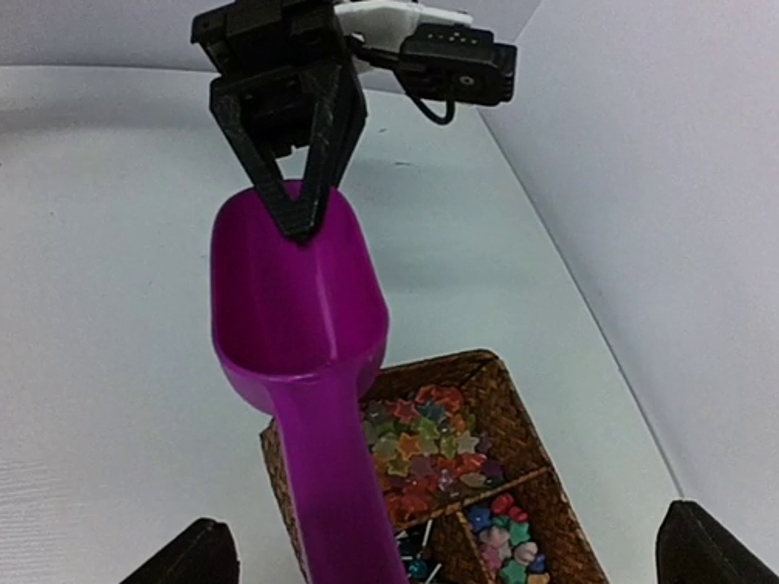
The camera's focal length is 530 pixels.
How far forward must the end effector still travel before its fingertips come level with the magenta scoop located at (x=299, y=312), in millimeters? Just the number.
128

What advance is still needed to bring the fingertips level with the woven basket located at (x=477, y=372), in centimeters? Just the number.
31.0

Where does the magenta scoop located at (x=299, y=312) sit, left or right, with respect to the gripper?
left

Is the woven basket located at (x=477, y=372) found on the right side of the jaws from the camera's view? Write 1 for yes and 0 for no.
1

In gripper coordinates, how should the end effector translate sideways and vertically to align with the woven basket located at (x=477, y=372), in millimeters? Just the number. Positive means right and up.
38, -183

